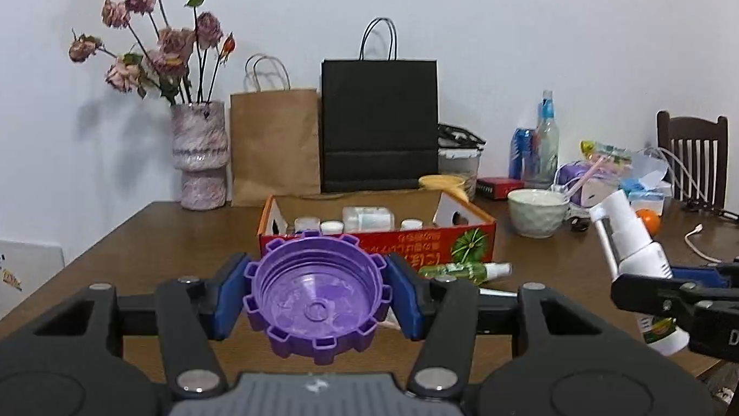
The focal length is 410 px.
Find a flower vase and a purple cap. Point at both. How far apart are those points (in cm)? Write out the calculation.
Flower vase: at (201, 153), depth ≈ 86.9 cm
Purple cap: at (319, 296), depth ≈ 14.1 cm
Difference in the image plane ≈ 26.5 cm
Depth difference = 86.9 - 14.1 = 72.8 cm
Total distance = √(difference in the image plane² + depth difference²) = √(26.5² + 72.8²) = 77.5 cm
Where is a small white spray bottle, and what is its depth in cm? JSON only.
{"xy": [642, 256], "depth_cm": 15.4}
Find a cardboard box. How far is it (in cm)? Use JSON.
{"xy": [458, 230], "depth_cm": 52.8}
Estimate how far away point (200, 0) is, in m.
0.691
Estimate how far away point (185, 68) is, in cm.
78.7
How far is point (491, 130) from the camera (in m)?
0.995
